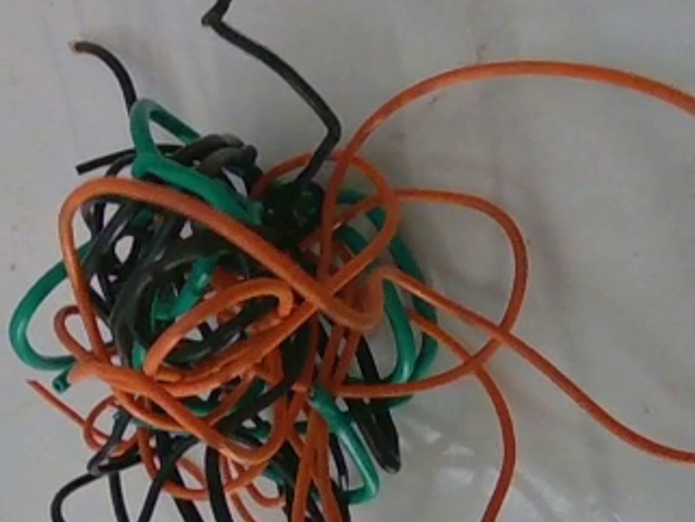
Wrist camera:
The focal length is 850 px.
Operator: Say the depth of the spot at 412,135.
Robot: Approximately 14.5 cm.
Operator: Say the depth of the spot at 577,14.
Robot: Approximately 12.5 cm.
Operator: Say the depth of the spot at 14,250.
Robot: Approximately 22.6 cm.
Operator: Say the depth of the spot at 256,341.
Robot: Approximately 11.4 cm.
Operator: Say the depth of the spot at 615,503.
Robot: Approximately 13.4 cm.
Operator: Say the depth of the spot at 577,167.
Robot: Approximately 12.9 cm.
